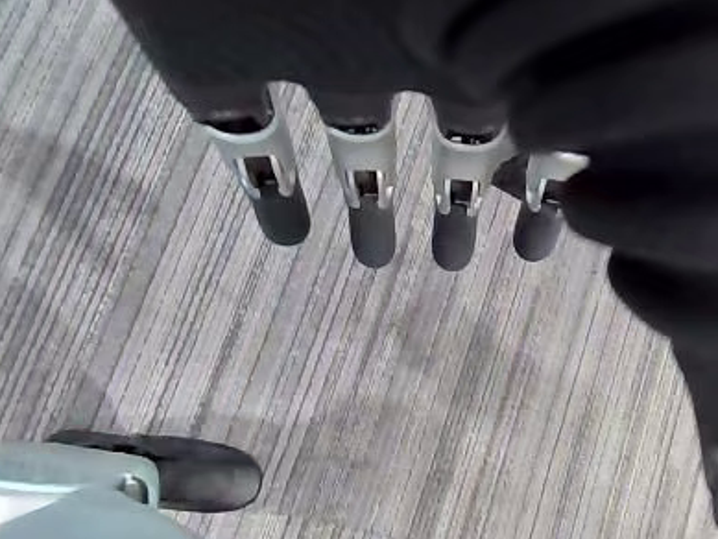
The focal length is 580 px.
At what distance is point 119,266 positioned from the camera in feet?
1.902

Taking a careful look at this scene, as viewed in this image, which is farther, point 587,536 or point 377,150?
point 587,536

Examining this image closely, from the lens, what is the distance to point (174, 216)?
1.953 feet

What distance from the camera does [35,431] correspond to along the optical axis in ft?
1.783

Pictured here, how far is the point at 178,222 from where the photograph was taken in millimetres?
595

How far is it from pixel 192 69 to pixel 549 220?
11.5cm

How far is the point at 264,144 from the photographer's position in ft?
0.481

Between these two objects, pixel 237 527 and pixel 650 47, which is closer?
pixel 650 47

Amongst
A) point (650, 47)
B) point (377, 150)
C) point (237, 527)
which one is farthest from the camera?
point (237, 527)

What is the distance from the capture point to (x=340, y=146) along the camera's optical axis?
16.1 centimetres

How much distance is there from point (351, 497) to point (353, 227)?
0.460 m

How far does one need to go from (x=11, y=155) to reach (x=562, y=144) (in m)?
0.608

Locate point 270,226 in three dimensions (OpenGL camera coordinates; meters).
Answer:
(-0.026, 0.012, -0.182)

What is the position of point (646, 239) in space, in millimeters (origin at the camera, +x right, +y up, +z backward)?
(33, 4, -64)

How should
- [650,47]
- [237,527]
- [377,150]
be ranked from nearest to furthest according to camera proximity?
[650,47], [377,150], [237,527]

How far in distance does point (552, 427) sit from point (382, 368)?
0.714 ft

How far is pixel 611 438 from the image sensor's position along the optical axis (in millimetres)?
647

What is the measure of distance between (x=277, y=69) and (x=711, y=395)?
0.255 feet

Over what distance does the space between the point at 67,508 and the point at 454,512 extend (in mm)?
426

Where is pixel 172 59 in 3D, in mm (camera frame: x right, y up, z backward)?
(-28, 31, -101)

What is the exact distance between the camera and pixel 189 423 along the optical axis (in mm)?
568

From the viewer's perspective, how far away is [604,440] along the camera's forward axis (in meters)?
0.644

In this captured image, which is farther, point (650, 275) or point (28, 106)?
point (28, 106)
